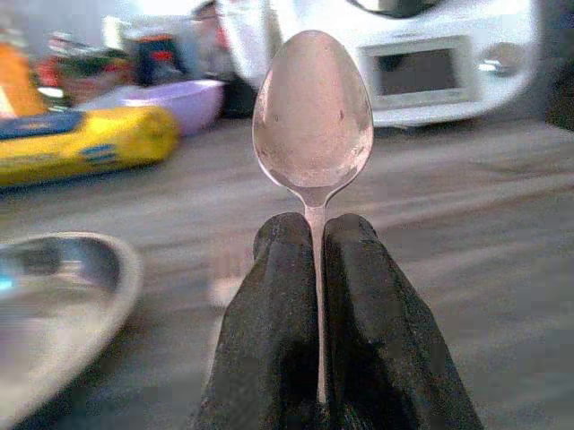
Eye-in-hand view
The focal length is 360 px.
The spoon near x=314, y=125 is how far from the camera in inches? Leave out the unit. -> 4.8
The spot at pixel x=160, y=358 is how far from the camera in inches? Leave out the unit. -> 7.0
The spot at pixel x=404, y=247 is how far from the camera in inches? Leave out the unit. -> 9.3
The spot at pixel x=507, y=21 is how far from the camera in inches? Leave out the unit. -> 16.4
